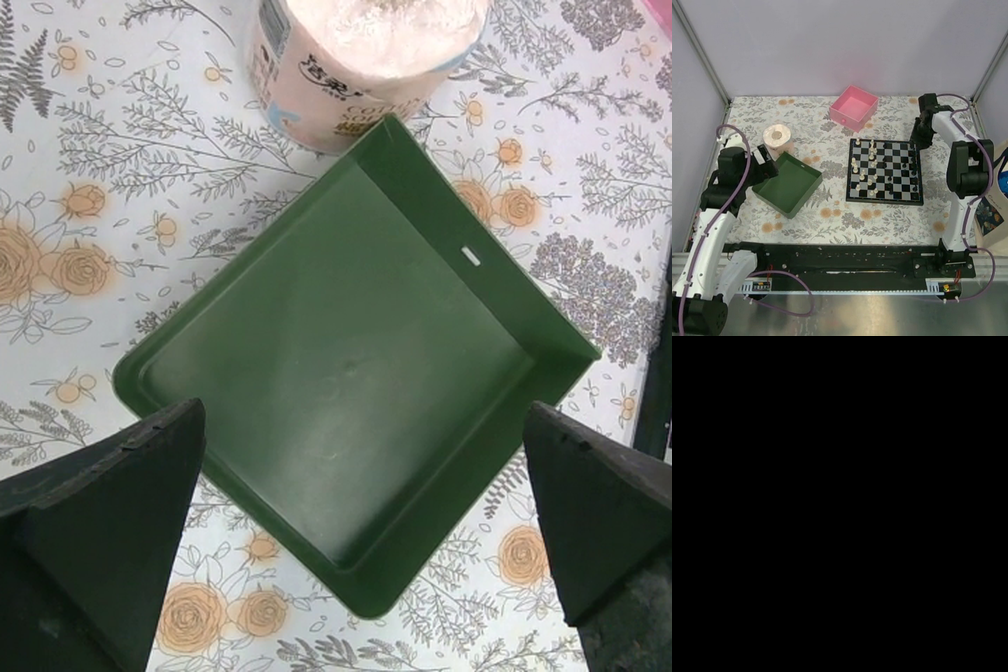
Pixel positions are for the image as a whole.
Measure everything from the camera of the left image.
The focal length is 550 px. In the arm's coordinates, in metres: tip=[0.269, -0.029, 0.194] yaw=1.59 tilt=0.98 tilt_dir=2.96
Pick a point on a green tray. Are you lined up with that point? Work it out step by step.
Green tray: pixel (380, 294)
Where the gripper would land if lowered straight down: (274, 398)
Gap right in the image ≈ 0.064 m
Gap up in the image ≈ 0.066 m
Image right, in the arm's axes = (cos(yaw), sin(yaw)) = (cos(1.59), sin(1.59)) = (-0.019, 1.000)
Image up, in the arm's axes = (-sin(yaw), cos(yaw)) = (-1.000, -0.019)
Move = gap right × image right + gap up × image up = 0.064 × (-0.019, 1.000) + 0.066 × (-1.000, -0.019) = (-0.067, 0.063) m
Target = tip + move = (0.269, -0.029) + (-0.067, 0.063) = (0.202, 0.034) m
Length of the move = √((-0.067)² + 0.063²) = 0.092 m
Lined up (within 0.02 m)? 0.092 ≥ 0.02, so no
